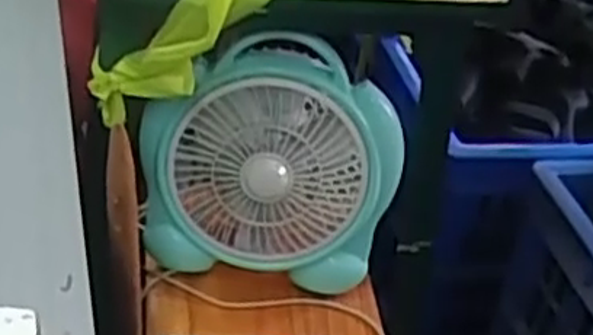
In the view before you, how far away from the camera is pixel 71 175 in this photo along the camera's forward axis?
54.8 cm

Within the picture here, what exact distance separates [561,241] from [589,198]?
54 mm

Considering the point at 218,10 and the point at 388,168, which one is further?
the point at 388,168

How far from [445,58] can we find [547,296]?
32.3 cm

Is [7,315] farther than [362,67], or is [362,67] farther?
[362,67]

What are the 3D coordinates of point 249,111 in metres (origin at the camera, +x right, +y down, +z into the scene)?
(-0.043, -0.051, 0.845)

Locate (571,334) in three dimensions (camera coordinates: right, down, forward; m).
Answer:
(0.292, 0.177, 1.021)

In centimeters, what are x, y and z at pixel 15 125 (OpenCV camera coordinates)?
(-17.6, -2.6, 57.7)

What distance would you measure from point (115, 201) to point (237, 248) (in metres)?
0.285

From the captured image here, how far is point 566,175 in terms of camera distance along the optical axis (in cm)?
102.9

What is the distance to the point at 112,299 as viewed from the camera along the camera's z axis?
2.343 ft

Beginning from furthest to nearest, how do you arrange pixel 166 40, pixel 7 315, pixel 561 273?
pixel 561 273 → pixel 166 40 → pixel 7 315

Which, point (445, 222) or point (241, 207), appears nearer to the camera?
point (241, 207)

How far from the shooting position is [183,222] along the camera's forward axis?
892 mm

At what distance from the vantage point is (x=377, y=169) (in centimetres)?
87.6

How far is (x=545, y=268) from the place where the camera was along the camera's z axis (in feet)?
3.477

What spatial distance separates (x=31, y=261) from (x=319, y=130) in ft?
1.340

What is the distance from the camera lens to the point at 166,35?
2.408ft

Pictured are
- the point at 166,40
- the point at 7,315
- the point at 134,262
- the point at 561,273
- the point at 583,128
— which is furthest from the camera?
the point at 583,128

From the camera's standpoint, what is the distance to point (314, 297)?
0.915 metres

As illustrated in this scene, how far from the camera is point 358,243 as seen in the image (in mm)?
906

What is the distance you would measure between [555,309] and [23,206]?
699 millimetres

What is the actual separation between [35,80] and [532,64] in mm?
826
